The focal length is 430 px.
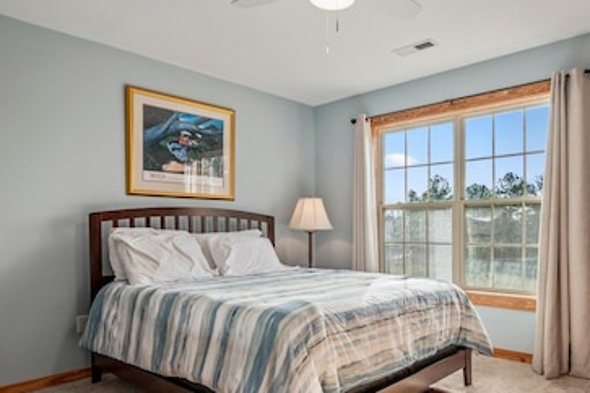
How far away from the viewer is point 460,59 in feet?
12.3

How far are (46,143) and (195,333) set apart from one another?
81.9 inches

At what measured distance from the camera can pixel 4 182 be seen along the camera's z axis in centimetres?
346

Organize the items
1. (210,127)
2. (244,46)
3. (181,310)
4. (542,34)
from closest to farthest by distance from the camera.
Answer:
(181,310), (542,34), (244,46), (210,127)

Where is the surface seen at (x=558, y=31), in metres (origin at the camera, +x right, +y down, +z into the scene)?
(2.01, -1.26, 3.11)

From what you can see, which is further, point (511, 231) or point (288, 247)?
point (288, 247)

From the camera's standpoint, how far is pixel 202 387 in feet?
7.99

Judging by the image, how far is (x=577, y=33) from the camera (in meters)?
3.10

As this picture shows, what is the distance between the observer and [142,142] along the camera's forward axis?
160 inches

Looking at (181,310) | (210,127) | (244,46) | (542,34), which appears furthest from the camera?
(210,127)

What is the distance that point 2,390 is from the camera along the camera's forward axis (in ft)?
10.8

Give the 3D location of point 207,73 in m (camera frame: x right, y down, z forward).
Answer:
(-0.79, -1.15, 4.50)

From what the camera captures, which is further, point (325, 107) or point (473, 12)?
point (325, 107)

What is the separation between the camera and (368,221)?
14.9 ft

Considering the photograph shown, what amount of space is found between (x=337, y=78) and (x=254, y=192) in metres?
1.46

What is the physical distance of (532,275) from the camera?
3.36 meters

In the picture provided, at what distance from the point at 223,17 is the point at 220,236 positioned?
1768 mm

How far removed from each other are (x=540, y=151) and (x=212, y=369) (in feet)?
9.88

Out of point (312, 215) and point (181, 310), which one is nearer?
point (181, 310)

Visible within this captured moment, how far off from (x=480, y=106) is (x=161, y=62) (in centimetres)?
288

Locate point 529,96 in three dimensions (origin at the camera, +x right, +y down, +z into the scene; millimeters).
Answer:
(1970, -841, 3421)

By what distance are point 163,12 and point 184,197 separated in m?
1.62

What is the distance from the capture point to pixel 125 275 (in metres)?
3.42
